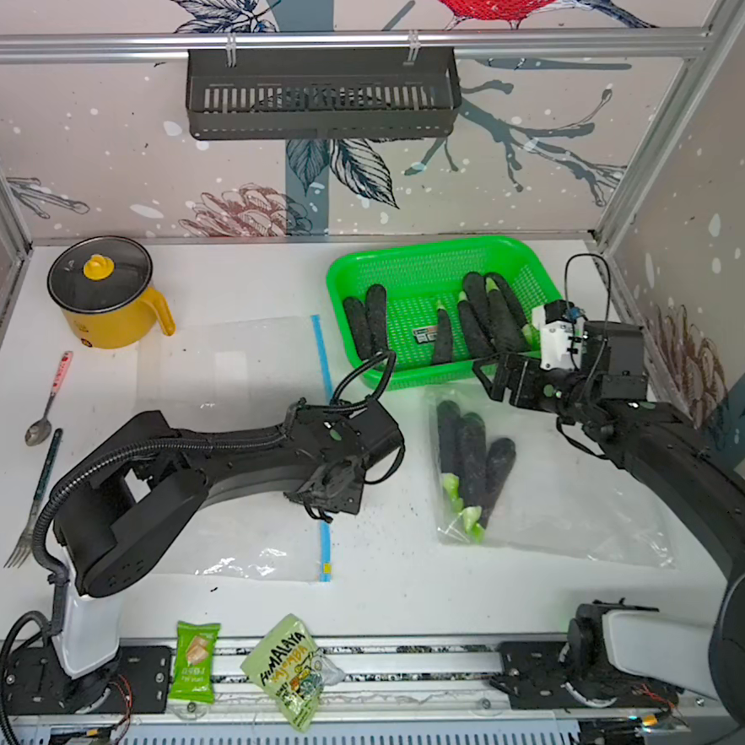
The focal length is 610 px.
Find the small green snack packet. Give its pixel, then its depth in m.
(194, 679), 0.735 m
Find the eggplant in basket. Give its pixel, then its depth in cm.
(510, 326), 102.7 cm
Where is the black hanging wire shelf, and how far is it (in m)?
(278, 95), 1.083 m
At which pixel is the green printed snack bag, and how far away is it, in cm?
(286, 660), 75.2 cm
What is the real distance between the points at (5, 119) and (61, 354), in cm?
42.3
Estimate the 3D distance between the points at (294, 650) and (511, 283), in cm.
70.5
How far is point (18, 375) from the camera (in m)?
1.045
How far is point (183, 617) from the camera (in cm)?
80.1
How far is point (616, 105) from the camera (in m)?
1.055
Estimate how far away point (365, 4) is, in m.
0.930
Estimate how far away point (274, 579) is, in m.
0.832
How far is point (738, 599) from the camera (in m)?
0.440
